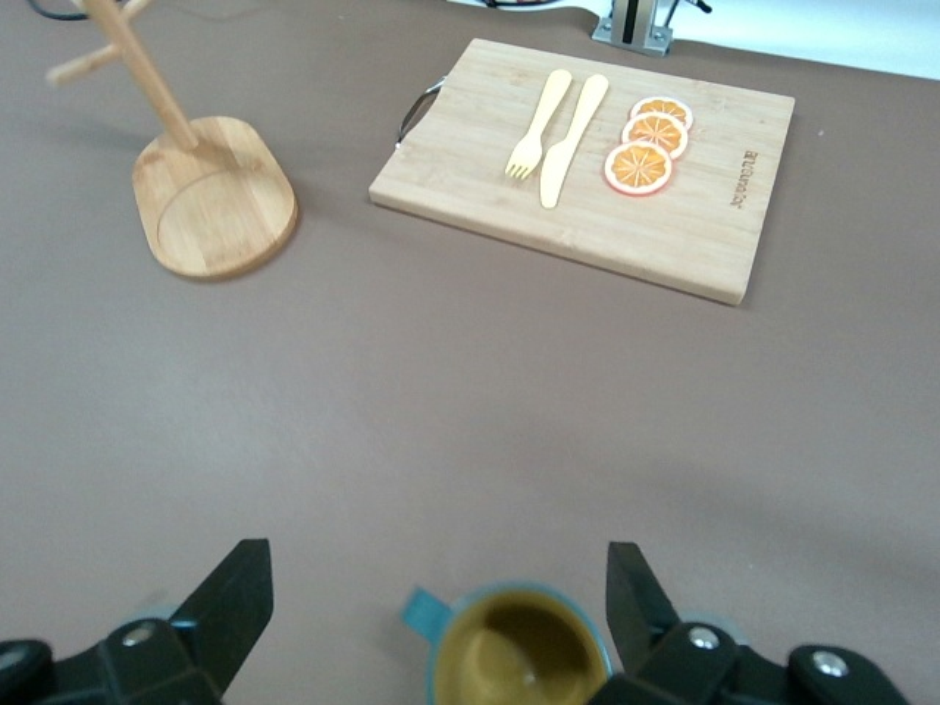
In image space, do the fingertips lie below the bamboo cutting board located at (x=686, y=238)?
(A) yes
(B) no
(A) yes
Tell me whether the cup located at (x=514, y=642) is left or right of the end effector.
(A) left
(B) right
(B) right
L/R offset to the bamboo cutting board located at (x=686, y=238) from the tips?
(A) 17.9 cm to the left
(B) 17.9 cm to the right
(B) 17.9 cm to the right
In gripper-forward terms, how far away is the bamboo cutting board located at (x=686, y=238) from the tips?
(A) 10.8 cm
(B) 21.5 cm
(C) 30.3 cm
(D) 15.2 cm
(C) 30.3 cm
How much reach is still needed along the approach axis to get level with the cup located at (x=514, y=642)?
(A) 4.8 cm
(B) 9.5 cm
(B) 9.5 cm
